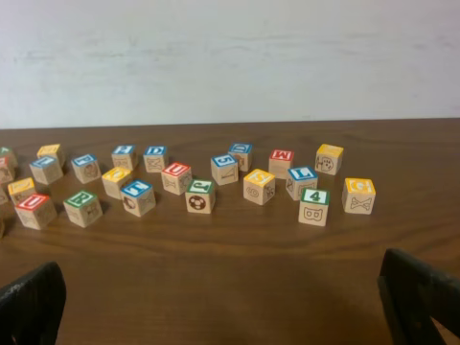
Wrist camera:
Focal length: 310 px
Are my finger tips less than 20 inches off from the yellow-faced cube at x=329, y=154? Reply YES or NO.
Answer: YES
